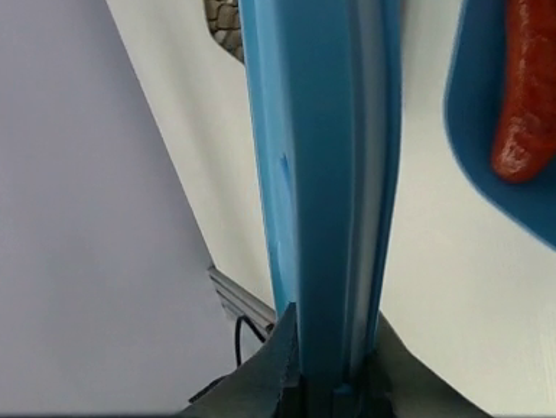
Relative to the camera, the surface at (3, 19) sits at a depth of 748 mm.
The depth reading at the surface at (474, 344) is 376 mm.
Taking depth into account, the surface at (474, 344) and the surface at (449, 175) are 130 mm apart.
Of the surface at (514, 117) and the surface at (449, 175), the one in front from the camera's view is the surface at (514, 117).
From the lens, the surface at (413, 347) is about 454 mm away.
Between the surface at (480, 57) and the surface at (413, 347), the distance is 291 mm.
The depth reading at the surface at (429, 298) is 400 mm.
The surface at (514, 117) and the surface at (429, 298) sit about 208 mm from each other.
